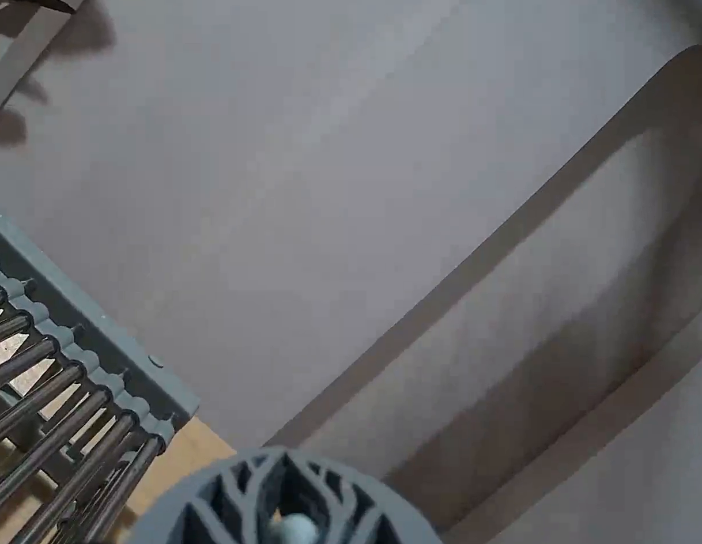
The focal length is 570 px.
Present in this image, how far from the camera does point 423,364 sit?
73.60 inches

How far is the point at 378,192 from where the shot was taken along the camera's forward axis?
1.526 m

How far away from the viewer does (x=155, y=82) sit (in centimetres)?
159.5

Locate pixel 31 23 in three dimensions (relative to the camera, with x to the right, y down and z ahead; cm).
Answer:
(-84.5, -67.7, 137.6)

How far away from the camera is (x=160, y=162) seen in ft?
5.394

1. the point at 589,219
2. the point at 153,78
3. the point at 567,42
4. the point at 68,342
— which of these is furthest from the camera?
the point at 589,219

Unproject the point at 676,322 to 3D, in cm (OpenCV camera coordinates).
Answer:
(112.6, 16.8, 193.1)

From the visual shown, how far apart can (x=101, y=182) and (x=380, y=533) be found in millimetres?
1758

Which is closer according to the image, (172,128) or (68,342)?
(68,342)

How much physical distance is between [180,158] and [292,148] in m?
0.338

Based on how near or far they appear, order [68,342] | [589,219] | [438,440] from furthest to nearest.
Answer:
[438,440], [589,219], [68,342]

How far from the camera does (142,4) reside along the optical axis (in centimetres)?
154.4

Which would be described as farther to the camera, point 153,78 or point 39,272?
point 153,78

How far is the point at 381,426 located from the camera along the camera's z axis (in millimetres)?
1905

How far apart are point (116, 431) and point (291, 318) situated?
4.443ft

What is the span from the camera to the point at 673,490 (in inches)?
72.66

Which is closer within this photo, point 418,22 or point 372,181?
point 372,181

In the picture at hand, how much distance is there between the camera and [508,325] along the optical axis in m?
1.870

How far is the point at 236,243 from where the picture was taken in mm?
1516

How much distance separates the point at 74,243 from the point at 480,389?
55.76 inches

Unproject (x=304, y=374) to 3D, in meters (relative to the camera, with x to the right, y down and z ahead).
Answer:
(-0.130, 0.300, 1.620)

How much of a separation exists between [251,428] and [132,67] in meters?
1.134

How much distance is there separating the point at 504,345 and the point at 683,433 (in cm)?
65.4
